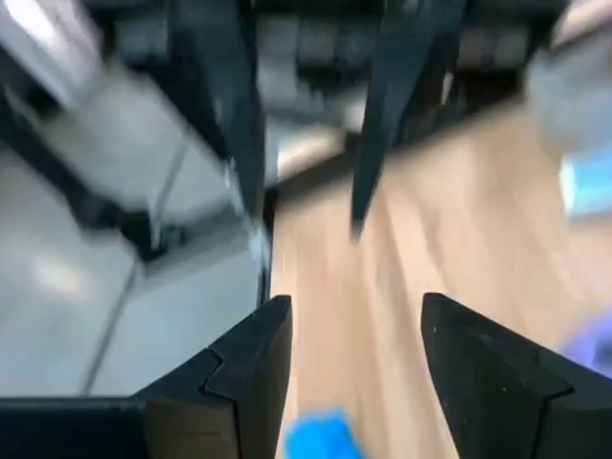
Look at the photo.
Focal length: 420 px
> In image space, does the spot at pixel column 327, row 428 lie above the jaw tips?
No.
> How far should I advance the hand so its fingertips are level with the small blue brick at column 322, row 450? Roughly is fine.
Something like 17 cm.
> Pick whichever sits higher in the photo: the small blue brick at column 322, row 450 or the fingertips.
In the photo, the fingertips appear higher than the small blue brick at column 322, row 450.
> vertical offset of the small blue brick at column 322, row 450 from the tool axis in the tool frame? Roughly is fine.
Move the gripper 24 cm down.
